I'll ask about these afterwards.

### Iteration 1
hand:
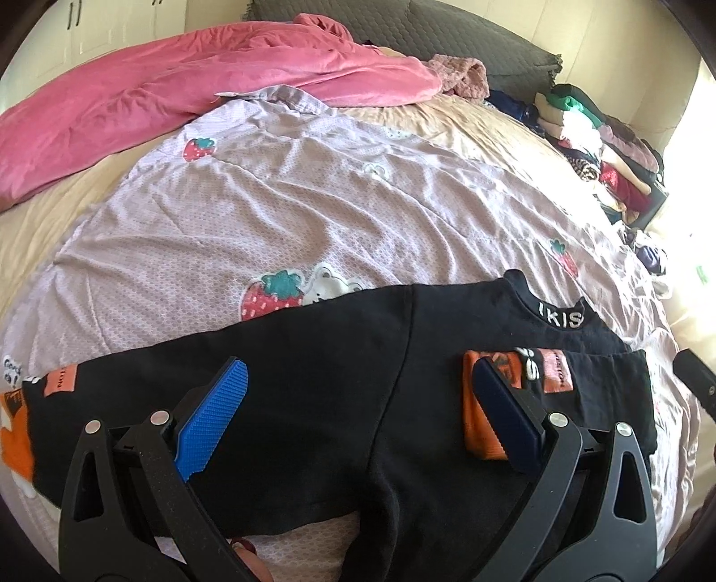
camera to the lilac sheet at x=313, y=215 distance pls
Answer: 26.0 centimetres

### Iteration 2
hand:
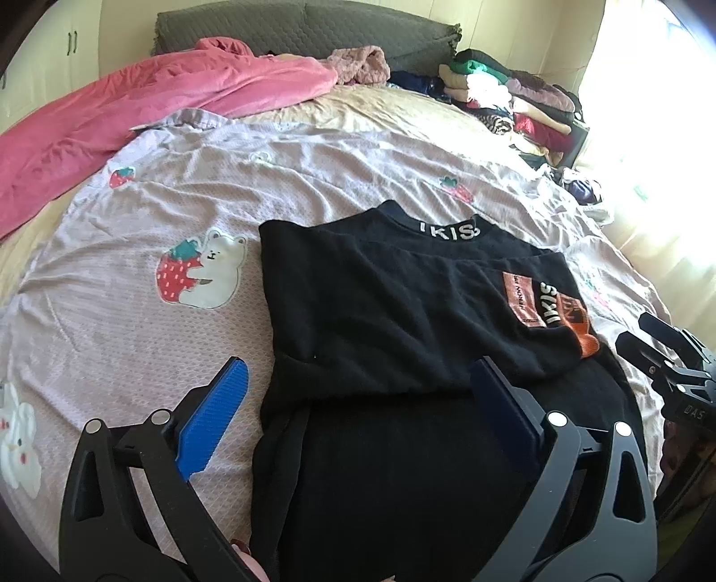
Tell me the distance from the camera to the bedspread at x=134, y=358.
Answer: 15.4 centimetres

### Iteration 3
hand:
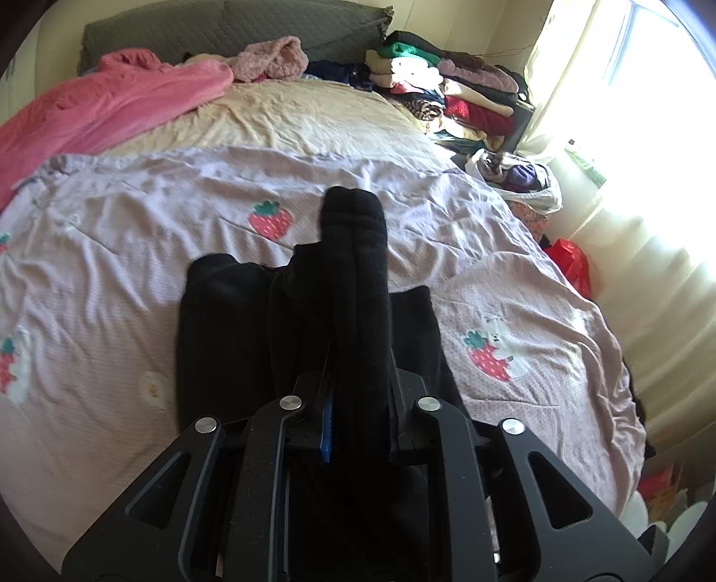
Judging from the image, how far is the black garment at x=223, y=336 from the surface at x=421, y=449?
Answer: 15.3 centimetres
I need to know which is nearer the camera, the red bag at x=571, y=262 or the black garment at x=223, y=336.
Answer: The black garment
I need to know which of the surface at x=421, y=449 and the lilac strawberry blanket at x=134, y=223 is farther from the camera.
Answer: The lilac strawberry blanket at x=134, y=223
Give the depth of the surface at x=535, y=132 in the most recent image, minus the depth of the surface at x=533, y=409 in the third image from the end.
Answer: 116.0 centimetres
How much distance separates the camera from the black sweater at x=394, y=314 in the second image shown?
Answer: 20.1 centimetres

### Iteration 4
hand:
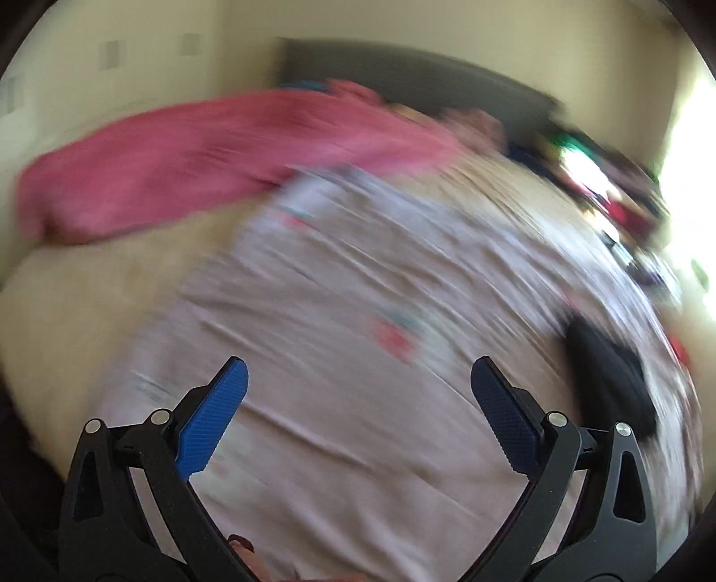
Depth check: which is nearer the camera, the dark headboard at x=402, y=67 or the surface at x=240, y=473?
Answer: The surface at x=240, y=473
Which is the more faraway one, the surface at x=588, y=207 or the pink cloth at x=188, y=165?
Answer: The surface at x=588, y=207
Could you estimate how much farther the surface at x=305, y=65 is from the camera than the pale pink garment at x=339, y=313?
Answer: 117.1 centimetres
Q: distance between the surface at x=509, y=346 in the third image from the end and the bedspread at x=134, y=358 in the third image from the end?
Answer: 30.2 centimetres
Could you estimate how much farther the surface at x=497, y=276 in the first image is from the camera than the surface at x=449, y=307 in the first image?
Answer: 5.6 centimetres
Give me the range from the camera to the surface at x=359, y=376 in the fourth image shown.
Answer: 29.3 centimetres
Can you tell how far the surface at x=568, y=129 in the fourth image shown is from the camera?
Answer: 124.1 centimetres
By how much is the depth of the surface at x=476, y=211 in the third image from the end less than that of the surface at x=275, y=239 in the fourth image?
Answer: 8.1 centimetres
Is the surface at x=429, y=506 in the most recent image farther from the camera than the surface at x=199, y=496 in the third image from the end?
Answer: Yes
